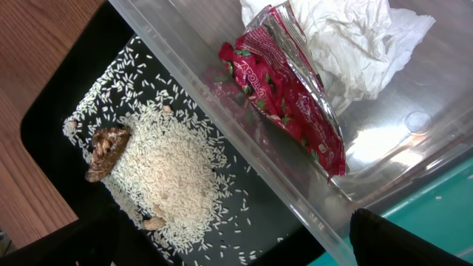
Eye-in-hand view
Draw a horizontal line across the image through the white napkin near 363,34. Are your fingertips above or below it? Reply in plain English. The fingertips appear below the white napkin near 363,34 in the image.
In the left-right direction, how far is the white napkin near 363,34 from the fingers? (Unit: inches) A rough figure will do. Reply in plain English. Laterally, the white napkin near 363,34 lies away from the gripper tips by 3 inches to the right.
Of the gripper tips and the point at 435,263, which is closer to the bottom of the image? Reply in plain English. The point at 435,263 is nearer the bottom of the image than the gripper tips.
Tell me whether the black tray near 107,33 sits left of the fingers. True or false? true
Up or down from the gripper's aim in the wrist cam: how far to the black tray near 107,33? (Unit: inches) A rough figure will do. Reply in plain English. Seen from the wrist camera, the black tray near 107,33 sits off the gripper axis vertically, at 2 inches up.
